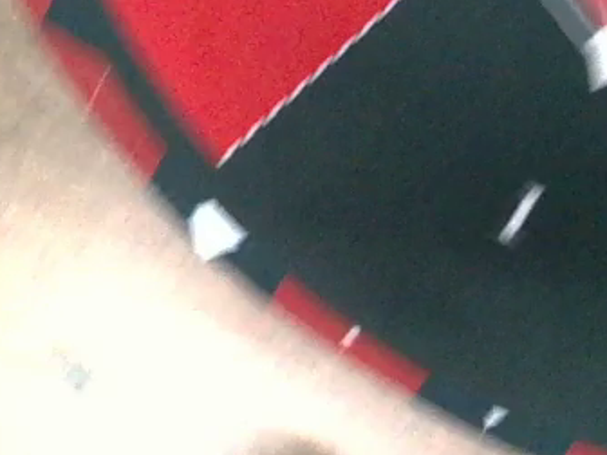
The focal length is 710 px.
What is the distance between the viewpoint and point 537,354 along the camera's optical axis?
0.175 metres

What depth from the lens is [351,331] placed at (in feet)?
0.584

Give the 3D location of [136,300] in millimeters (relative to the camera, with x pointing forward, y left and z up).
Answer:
(183, 43, -19)

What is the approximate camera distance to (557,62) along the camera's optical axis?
17.1 centimetres

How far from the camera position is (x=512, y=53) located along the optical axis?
0.562 ft

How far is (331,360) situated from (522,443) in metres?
0.053

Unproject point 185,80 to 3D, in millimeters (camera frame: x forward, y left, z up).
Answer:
(176, 29, 36)

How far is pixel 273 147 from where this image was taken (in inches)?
6.93

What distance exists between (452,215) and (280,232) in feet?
0.141

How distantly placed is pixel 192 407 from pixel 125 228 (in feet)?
0.163

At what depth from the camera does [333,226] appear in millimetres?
176

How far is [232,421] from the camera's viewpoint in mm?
184

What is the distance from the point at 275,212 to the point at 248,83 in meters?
0.032

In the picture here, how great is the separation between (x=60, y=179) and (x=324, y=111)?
0.070m

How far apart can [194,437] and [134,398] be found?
19 millimetres

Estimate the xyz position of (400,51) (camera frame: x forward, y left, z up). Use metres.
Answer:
(0.173, -0.024, 0.043)

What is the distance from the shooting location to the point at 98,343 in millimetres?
184

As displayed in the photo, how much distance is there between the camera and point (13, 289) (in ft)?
0.606
